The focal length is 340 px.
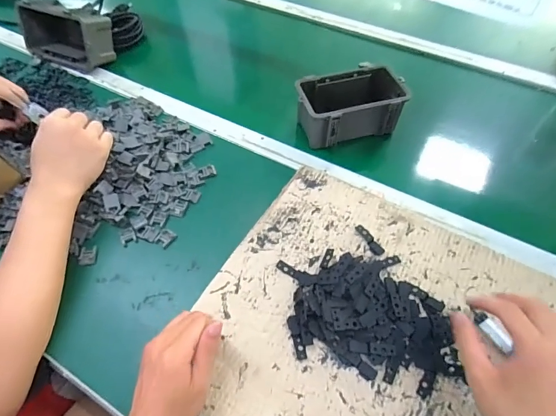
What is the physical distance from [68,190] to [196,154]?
0.656 ft

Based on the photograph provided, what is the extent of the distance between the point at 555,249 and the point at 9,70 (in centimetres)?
164.3

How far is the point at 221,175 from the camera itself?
1.835 ft

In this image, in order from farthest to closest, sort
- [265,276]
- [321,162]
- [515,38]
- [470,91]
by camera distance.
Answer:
[470,91] → [515,38] → [321,162] → [265,276]

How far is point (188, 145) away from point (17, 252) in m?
0.288

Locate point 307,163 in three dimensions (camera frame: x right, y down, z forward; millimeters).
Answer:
(48, -73, 566)

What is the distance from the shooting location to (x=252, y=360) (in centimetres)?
39.3

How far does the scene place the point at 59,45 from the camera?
0.736 m

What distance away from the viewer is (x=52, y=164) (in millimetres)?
449

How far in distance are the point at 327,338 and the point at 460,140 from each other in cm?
126.3

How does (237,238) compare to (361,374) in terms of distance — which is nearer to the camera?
(361,374)

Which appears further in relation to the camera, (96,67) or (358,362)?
(96,67)

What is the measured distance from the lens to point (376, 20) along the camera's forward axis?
96.9 cm

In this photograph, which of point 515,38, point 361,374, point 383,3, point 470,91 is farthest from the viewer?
point 470,91

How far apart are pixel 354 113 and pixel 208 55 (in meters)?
1.996

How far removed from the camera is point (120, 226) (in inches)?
19.64

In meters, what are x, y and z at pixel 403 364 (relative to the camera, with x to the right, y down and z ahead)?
(0.144, 0.179, 0.394)

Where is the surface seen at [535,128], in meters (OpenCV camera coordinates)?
(0.695, -0.215, 0.929)

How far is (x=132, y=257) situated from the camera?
0.481 metres

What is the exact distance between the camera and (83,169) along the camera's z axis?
0.468m

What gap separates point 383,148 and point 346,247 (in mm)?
256

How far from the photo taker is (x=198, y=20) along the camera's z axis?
6.948ft

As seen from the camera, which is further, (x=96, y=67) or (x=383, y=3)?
(x=383, y=3)
